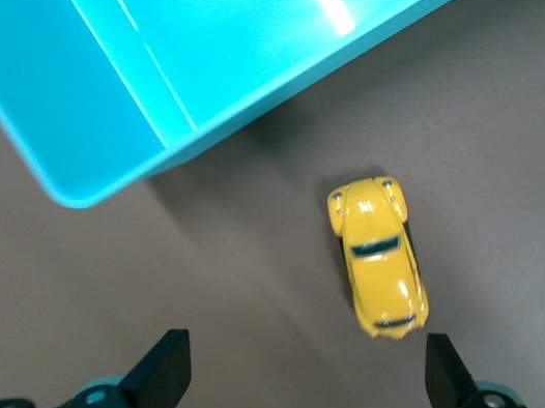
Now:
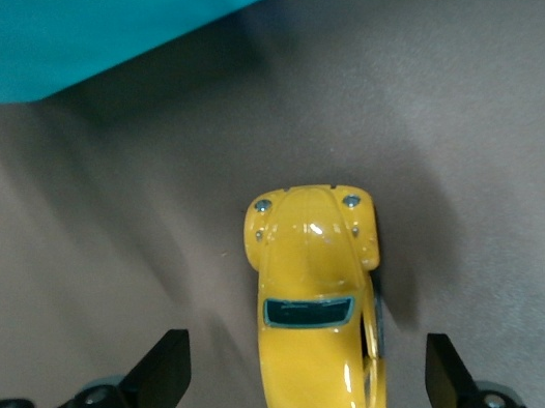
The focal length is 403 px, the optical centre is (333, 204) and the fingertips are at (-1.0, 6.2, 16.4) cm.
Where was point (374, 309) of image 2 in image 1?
[409, 244]
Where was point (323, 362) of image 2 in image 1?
[389, 272]
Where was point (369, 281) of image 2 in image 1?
[403, 228]
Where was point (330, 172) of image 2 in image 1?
[368, 171]
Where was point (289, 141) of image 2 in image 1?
[342, 157]
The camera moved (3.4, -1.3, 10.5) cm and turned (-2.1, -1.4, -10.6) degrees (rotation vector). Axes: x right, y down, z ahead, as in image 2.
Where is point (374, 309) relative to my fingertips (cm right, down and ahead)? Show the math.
Same point in image 1: (409, 244)
Lens distortion: small
With the camera's turn undone = (409, 244) rotated by (2.1, 1.4, 10.6) degrees = (412, 244)
Disparity in y = 244 - 309 = -65 px
Pixels from centre = 244 - 204 = 40 px
Depth = (focal length * move down - pixels from centre * move ahead) / disparity = (403 * (-1.3) - 40 * 10.5) / (-65) = (-523.9 - 420) / (-65) = -943.9 / (-65) = 14.5 cm
Right of the camera = (x - centre x) * depth / focal length = (374 - 333) * 14.5 / 403 = 1.5 cm
Down from the camera = (y - centre y) * depth / focal length = (309 - 204) * 14.5 / 403 = 3.8 cm
Offset = (right, down, depth) - fingertips = (1.5, 3.8, 14.5) - (-1.0, 6.2, 16.4) = (2.5, -2.4, -1.9) cm
Is that point where the fingertips would close? no
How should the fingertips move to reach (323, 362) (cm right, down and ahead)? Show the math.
Same point in image 1: (389, 272)
Lens distortion: small
With the camera's turn undone = (389, 272) rotated by (2.1, 1.4, 10.6) degrees = (387, 267)
Disparity in y = 267 - 362 = -95 px
Pixels from centre = 267 - 204 = 63 px
Depth = (focal length * move down - pixels from centre * move ahead) / disparity = (403 * (-1.3) - 63 * 10.5) / (-95) = (-523.9 - 661.5) / (-95) = -1185.4 / (-95) = 12.5 cm
Right of the camera = (x - centre x) * depth / focal length = (323 - 333) * 12.5 / 403 = -0.3 cm
Down from the camera = (y - centre y) * depth / focal length = (362 - 204) * 12.5 / 403 = 4.9 cm
Offset = (right, down, depth) - fingertips = (-0.3, 4.9, 12.5) - (-1.0, 6.2, 16.4) = (0.7, -1.3, -3.9) cm
Is that point where the fingertips would close? maybe
